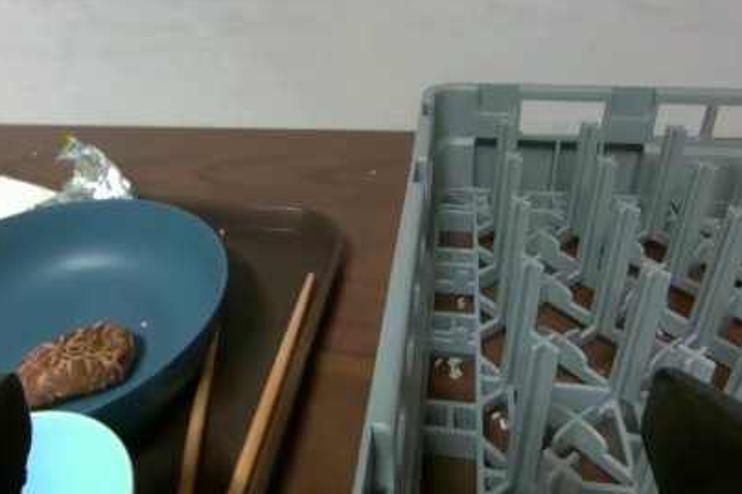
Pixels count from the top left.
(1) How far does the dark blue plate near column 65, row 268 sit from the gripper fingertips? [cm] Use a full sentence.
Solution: Measured from the fingertips, the dark blue plate near column 65, row 268 is 35.9cm away.
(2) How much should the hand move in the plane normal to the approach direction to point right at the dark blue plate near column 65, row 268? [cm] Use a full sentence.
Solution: The in-plane displacement from the gripper axis to the dark blue plate near column 65, row 268 amounts to 18.7cm left and 13.5cm down.
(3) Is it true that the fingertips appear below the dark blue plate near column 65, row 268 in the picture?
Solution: Yes.
